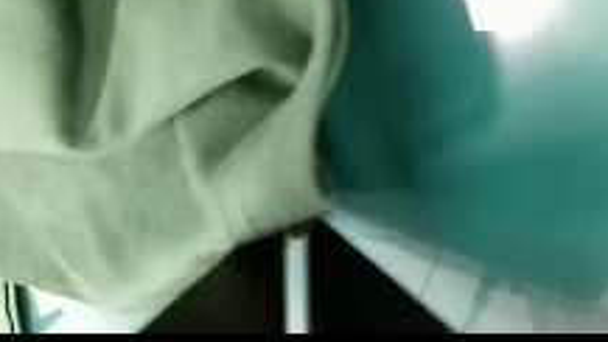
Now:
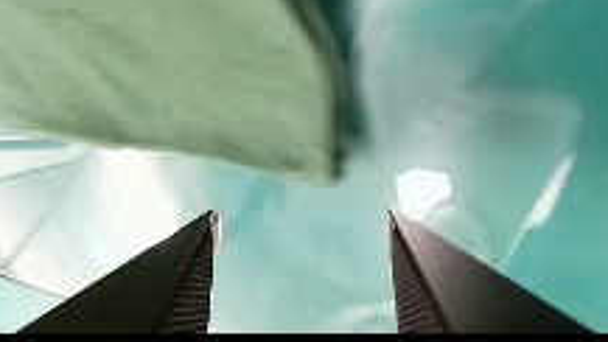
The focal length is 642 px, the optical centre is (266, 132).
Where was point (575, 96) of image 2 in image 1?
out of view
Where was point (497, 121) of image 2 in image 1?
out of view
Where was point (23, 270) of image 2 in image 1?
out of view
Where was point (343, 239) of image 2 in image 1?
out of view
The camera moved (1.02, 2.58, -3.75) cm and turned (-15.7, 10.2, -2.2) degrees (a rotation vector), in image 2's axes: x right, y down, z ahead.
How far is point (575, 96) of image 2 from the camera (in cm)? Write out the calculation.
Same point in image 1: out of view, so can't triangulate
Depth by eye ≈ 16.1 cm
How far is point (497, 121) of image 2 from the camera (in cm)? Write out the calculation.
Same point in image 1: out of view, so can't triangulate
Depth by eye ≈ 17.6 cm
